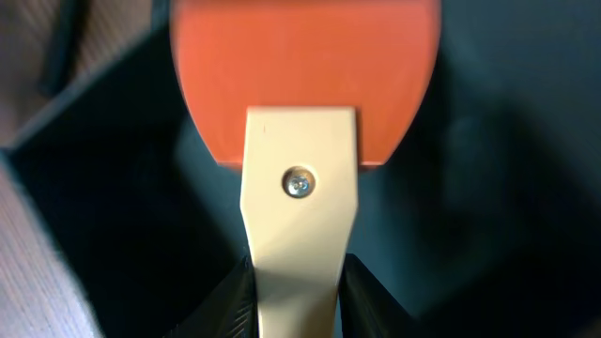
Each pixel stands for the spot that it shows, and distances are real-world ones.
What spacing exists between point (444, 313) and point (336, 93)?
16.1 cm

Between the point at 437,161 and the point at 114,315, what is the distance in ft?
0.62

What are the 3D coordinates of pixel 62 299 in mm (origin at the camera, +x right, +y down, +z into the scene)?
(-165, 92, 211)

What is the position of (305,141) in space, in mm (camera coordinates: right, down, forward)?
(2, -7, 83)

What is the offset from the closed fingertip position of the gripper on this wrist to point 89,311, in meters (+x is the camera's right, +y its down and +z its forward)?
(-0.089, 0.027, 0.034)

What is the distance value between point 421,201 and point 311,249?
125mm

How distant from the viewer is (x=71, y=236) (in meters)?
0.14

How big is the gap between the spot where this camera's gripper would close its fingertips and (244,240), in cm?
10.9

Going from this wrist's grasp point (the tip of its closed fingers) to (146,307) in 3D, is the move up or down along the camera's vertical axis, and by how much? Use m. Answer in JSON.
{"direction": "down", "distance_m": 0.037}

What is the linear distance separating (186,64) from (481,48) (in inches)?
6.91

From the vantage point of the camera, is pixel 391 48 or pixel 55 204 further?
pixel 55 204

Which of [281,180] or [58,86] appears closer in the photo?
[281,180]

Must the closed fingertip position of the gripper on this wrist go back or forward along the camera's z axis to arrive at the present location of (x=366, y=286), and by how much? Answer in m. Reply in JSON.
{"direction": "back", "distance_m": 0.022}

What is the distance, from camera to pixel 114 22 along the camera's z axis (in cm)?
22.0

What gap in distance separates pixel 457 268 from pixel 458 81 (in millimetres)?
112

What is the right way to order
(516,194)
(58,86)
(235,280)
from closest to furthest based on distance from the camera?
(235,280) < (516,194) < (58,86)

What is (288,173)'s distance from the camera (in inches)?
3.25

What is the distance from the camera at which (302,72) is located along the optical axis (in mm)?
83

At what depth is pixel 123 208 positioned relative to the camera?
0.18m

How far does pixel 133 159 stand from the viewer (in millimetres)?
189

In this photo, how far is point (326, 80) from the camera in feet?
0.27

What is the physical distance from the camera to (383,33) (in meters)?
0.08

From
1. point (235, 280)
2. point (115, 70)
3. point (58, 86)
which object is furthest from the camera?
point (58, 86)

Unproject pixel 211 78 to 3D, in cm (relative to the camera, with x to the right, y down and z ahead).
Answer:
(-2.4, -2.5, 8.5)

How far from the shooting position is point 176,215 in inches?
8.01

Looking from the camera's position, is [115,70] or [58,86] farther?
[58,86]
